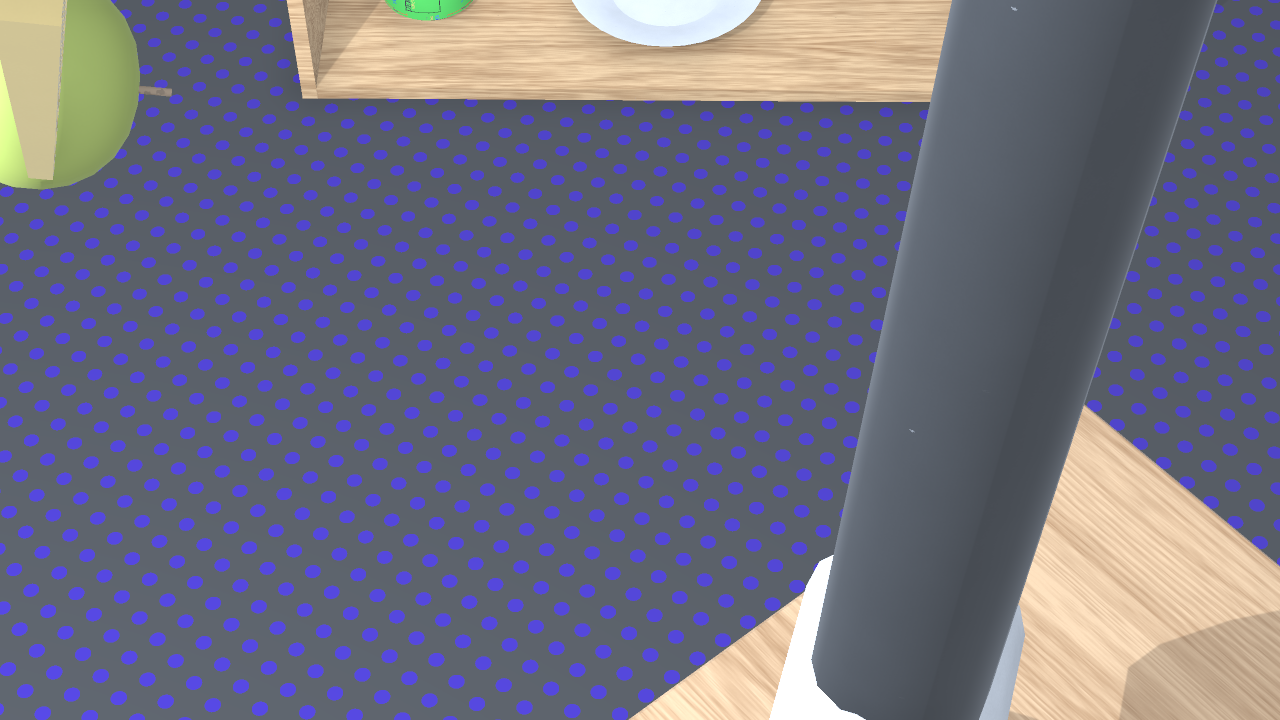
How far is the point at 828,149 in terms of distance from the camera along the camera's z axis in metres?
2.092

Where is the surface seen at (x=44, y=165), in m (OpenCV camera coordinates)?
(-0.177, -0.058, 0.734)

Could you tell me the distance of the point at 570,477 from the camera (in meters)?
1.878

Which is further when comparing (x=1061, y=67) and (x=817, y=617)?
(x=817, y=617)

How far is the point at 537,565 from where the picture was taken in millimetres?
1828

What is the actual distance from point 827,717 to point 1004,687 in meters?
0.075

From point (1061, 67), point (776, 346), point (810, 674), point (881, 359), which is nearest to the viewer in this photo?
point (1061, 67)

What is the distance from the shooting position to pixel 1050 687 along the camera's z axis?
1.053 meters

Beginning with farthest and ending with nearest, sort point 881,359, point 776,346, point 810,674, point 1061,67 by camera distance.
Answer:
point 776,346 → point 810,674 → point 881,359 → point 1061,67

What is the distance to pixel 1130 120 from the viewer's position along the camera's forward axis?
24.56 inches

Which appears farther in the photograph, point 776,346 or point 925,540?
point 776,346

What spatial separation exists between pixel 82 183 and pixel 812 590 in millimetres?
1288

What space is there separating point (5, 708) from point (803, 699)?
101.5 centimetres

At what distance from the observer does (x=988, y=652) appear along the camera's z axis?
83.7cm

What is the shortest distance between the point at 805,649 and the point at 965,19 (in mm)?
342

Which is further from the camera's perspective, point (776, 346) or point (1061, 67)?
point (776, 346)

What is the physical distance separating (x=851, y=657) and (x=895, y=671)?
1.8 centimetres

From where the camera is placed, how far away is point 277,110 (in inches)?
83.80

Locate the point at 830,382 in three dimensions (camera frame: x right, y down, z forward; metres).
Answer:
(0.149, 0.018, 1.934)

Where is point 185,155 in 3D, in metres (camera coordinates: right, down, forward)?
(-0.386, -0.174, 2.096)

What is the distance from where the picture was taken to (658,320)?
197.5 centimetres

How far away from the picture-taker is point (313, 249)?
6.651ft

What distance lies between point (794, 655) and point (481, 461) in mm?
995
